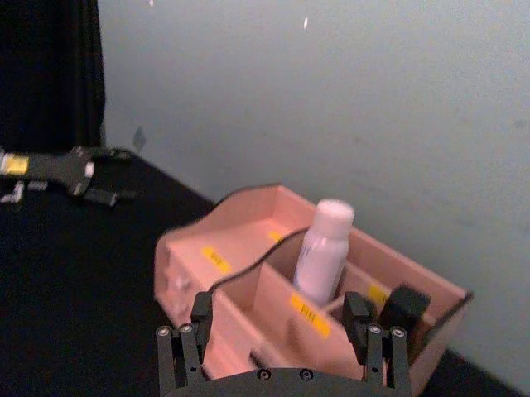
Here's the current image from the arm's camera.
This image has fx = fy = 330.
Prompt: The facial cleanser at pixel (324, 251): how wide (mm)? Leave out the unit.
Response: 42

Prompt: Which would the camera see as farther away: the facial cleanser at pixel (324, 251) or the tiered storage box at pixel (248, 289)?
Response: tiered storage box

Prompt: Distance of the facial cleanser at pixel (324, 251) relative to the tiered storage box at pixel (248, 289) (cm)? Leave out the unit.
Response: 10.3

